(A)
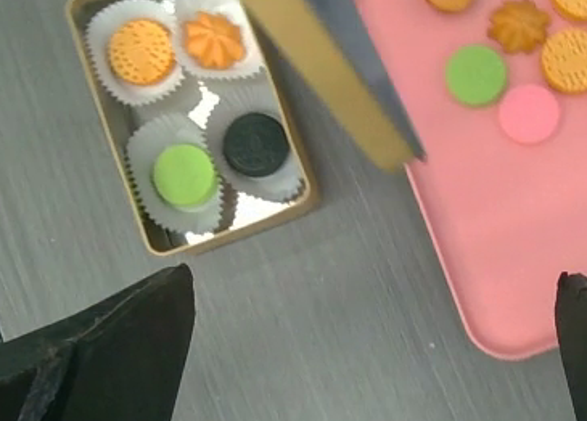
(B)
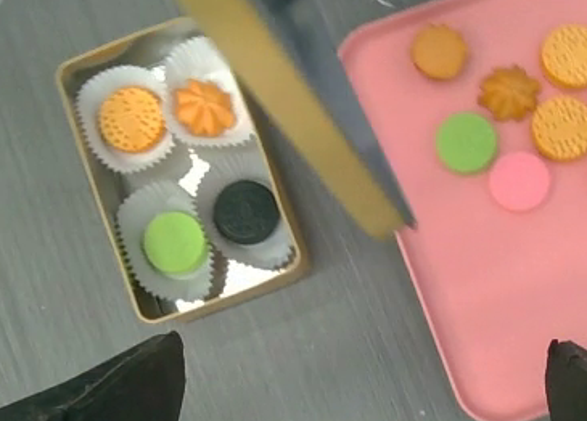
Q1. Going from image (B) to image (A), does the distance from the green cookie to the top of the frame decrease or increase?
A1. decrease

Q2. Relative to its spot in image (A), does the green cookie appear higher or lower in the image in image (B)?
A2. lower

